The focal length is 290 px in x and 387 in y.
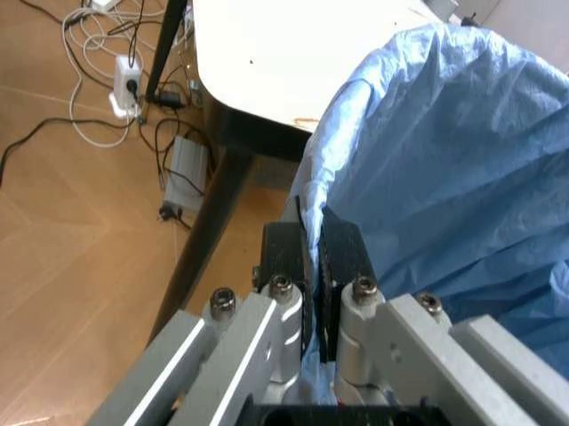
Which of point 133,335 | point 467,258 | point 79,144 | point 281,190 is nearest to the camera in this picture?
point 467,258

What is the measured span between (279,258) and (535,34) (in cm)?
172.2

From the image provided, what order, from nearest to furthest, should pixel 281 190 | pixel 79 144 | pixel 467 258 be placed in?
pixel 467 258 < pixel 79 144 < pixel 281 190

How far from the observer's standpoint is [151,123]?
1.15m

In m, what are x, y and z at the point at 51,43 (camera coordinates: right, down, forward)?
(-0.878, -0.487, 1.078)

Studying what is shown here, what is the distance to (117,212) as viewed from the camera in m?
0.93

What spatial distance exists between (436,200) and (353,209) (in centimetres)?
6.1

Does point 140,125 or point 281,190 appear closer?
point 140,125

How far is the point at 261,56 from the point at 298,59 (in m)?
0.05

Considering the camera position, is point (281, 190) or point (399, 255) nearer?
point (399, 255)

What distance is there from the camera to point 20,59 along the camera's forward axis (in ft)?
3.26

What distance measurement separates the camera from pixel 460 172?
0.651ft

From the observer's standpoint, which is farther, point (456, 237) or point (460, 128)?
point (456, 237)

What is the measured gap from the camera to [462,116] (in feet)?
0.60

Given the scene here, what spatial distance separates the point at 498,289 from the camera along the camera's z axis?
8.14 inches

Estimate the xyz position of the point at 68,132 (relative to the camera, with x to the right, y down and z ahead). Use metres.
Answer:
(-0.724, -0.209, 0.963)

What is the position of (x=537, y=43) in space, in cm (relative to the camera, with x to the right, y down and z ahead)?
(112.4, -56.8, 125.3)

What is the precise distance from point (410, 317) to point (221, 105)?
8.06 inches

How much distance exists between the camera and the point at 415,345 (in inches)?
2.68

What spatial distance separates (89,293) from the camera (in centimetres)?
79.3

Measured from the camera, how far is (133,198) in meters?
0.98

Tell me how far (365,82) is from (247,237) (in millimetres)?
1023

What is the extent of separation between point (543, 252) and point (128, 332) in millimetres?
889
